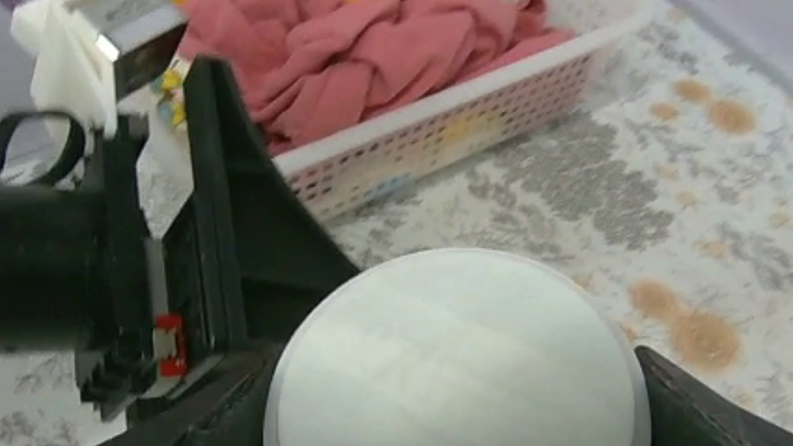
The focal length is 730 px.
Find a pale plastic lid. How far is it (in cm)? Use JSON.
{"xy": [458, 420], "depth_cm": 11.8}
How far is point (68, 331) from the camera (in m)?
0.230
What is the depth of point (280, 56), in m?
0.433
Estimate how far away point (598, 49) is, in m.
0.468
